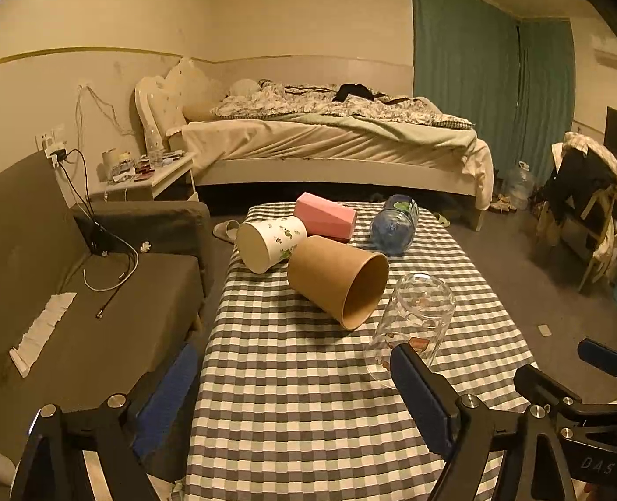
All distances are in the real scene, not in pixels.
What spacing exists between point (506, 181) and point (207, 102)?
2995mm

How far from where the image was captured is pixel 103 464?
34 millimetres

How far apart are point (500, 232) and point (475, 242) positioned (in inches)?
15.90

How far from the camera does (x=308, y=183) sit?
5.714 feet

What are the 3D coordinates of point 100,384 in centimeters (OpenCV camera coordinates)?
(-43.4, 27.3, 38.5)

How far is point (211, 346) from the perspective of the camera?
267 millimetres

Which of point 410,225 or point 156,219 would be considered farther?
point 156,219

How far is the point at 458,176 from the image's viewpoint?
1.426m

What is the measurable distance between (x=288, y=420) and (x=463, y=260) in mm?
382

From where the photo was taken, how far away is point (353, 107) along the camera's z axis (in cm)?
144.1

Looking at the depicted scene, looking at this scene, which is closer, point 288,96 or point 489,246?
point 489,246

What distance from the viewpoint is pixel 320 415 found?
0.684ft

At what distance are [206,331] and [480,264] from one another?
1424 millimetres

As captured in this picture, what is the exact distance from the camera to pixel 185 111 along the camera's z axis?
1.515 metres

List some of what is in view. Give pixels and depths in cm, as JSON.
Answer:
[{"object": "grey sofa", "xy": [83, 288], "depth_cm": 61.1}, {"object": "bed", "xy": [324, 139], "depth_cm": 137.0}, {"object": "pink faceted cup", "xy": [324, 221], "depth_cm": 43.0}, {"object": "brown paper cup", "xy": [337, 279], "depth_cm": 25.9}, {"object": "blue plastic bottle", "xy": [394, 229], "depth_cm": 40.3}, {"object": "white patterned paper cup", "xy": [269, 242], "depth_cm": 33.8}]

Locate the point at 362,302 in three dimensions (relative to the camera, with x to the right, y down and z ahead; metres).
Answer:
(0.067, 0.063, 0.322)

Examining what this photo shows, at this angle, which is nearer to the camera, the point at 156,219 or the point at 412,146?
the point at 156,219

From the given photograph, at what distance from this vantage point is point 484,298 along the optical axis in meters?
0.336
